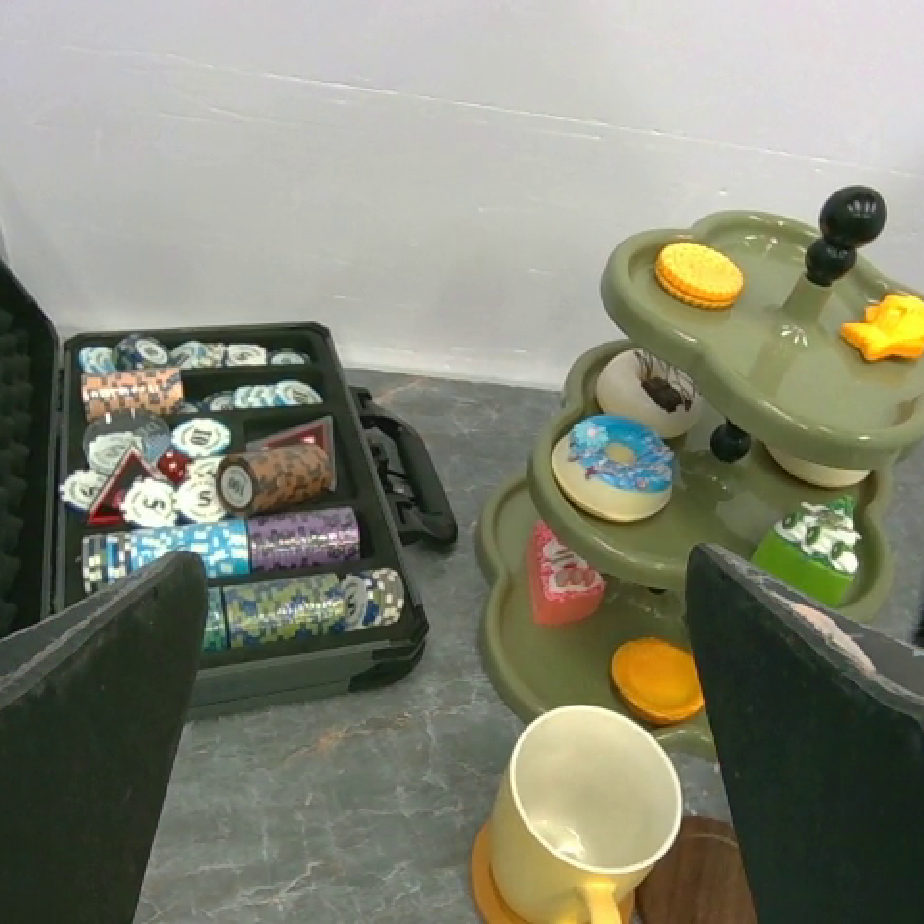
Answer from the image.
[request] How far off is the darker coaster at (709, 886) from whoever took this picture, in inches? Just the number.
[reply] 17.9
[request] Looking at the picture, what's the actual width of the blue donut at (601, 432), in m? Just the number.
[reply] 0.061
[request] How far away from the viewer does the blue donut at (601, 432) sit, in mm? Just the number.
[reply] 472
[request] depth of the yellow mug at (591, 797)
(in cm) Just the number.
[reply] 42.7
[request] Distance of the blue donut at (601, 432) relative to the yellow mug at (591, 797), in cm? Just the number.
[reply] 19.6
